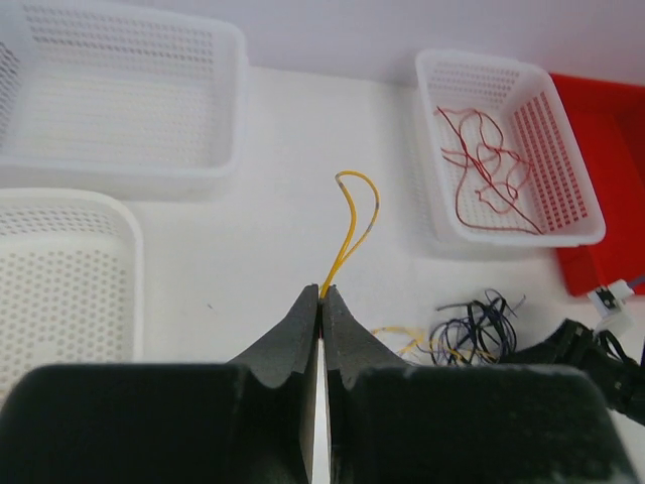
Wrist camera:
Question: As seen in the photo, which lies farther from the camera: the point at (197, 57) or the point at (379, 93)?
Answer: point at (379, 93)

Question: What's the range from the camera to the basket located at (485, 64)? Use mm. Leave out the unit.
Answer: 676

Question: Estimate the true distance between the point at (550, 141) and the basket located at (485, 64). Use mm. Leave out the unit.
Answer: 177

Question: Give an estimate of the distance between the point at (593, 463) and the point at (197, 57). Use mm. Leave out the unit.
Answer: 699

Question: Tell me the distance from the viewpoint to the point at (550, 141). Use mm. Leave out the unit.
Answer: 665

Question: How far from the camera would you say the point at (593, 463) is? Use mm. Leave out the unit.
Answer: 28

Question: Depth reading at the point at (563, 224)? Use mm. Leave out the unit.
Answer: 632

